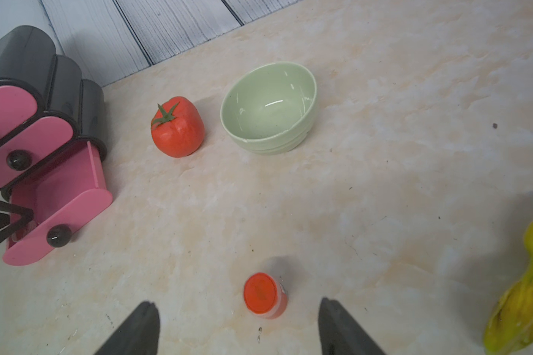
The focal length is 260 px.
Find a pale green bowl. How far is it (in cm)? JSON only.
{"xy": [268, 104], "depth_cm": 33.7}
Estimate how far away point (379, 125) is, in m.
0.28
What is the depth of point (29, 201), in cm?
44.0
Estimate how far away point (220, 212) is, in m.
0.31
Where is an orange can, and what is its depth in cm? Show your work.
Location: (266, 297)
Edges: (246, 281), (282, 312)
Apparent size = sqrt((282 - 246)^2 + (312 - 281)^2) = 48 px
True size ≈ 3.9 cm
Distance from the camera = focal length * true size / apparent size = 260 * 3.9 / 48 = 21.1 cm
